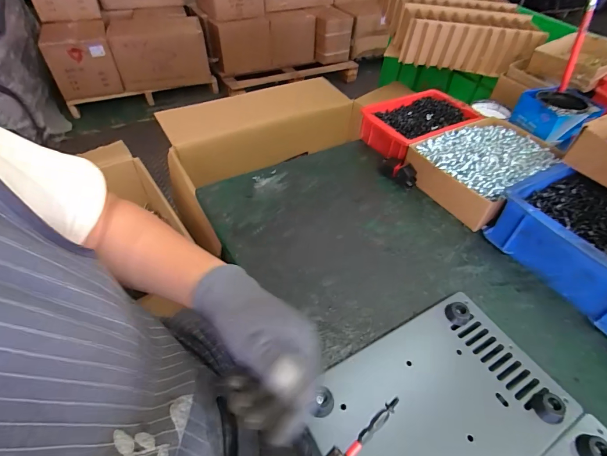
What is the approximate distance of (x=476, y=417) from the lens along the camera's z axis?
0.303 m

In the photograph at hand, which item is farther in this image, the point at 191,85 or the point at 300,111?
the point at 191,85

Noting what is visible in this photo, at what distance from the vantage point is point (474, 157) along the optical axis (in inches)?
19.90

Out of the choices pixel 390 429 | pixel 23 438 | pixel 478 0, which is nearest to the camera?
pixel 23 438

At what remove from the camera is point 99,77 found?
192.3 cm

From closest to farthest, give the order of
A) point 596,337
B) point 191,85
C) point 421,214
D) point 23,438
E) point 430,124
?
point 23,438 < point 596,337 < point 421,214 < point 430,124 < point 191,85

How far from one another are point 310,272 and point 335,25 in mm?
2547

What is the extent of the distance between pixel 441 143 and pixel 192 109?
2.127ft

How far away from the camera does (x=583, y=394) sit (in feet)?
1.098

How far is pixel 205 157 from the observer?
0.857 m

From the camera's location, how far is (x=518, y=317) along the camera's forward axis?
0.388 meters

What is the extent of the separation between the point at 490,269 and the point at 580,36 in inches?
17.15

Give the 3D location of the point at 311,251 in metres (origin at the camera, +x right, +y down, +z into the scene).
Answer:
(0.011, 0.031, 0.443)

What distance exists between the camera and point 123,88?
201.9cm

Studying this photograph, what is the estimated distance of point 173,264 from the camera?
1.025 feet

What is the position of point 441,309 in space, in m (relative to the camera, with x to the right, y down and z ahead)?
(0.155, 0.092, 0.374)

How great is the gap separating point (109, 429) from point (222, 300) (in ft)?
0.352

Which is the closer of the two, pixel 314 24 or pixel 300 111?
pixel 300 111

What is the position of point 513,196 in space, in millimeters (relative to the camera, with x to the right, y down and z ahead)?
(260, -38, 412)

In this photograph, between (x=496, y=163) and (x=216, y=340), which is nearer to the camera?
(x=216, y=340)

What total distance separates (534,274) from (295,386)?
0.371 m

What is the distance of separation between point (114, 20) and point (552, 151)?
2.600 m

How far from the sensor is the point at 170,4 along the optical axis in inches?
90.27
